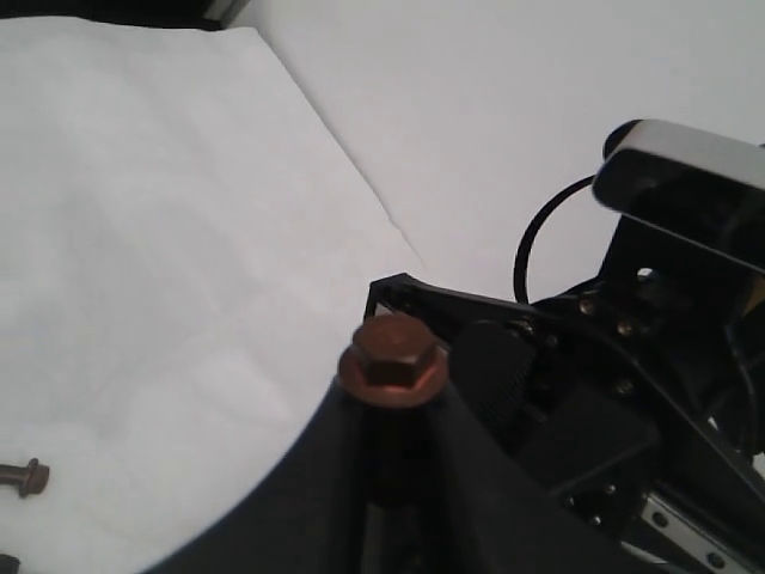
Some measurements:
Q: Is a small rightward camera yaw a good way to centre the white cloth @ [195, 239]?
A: no
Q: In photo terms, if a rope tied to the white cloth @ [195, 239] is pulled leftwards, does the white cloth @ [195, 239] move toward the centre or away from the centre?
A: away from the centre
